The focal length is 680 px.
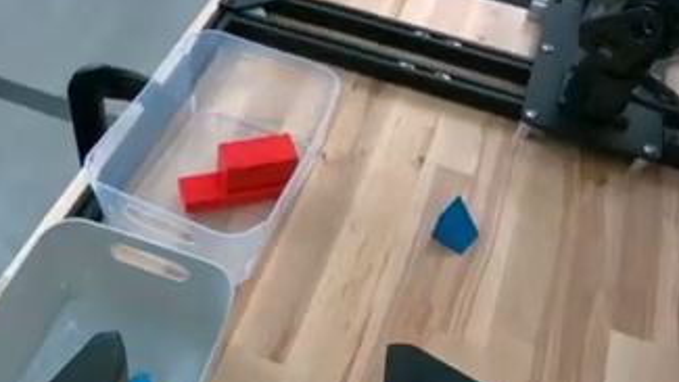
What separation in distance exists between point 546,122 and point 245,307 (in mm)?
338

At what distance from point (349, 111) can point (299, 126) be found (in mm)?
55

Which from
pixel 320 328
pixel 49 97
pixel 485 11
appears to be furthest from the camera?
pixel 49 97

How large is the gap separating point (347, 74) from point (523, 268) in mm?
265

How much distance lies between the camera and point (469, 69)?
28.26 inches

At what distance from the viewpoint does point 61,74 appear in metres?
1.904

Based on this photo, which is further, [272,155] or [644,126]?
[644,126]

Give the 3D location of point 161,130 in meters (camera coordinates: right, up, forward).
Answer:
(-0.160, 0.054, 0.603)

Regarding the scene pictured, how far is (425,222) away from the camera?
59.3 cm

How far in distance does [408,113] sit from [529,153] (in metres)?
0.118

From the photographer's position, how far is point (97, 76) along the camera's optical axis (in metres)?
0.590

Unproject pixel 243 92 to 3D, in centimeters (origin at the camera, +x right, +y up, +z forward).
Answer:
(-9.5, 9.5, 66.5)

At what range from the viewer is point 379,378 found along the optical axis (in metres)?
0.489

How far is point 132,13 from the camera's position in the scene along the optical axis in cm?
212.8

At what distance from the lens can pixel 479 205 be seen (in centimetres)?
61.5

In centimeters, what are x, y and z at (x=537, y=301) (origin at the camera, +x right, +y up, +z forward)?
(15.6, -8.9, 55.7)

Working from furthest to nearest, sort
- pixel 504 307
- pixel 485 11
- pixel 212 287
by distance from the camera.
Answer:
pixel 485 11 > pixel 504 307 > pixel 212 287

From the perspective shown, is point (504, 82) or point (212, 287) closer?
point (212, 287)

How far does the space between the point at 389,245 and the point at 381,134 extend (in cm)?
13.0

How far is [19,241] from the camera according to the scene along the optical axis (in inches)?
59.43

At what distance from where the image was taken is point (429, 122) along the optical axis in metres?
0.677

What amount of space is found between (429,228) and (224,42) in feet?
0.907

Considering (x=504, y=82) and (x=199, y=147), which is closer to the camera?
(x=199, y=147)
